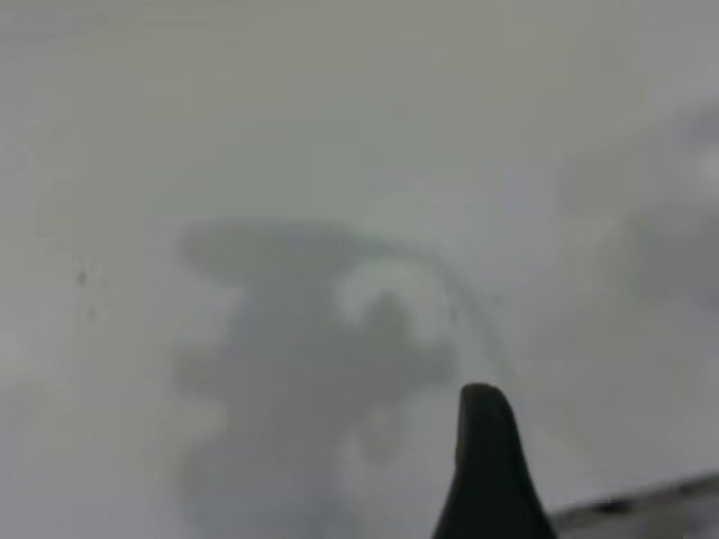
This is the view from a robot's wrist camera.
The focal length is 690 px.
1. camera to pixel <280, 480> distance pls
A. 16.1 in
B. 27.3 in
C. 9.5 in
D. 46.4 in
A
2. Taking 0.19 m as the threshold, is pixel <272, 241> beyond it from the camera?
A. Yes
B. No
A
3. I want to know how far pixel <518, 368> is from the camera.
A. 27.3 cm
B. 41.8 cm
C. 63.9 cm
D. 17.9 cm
B
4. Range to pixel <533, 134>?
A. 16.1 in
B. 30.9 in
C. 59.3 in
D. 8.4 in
A
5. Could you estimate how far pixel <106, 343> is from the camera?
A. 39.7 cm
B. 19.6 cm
A
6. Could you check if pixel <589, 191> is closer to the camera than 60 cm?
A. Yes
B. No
A
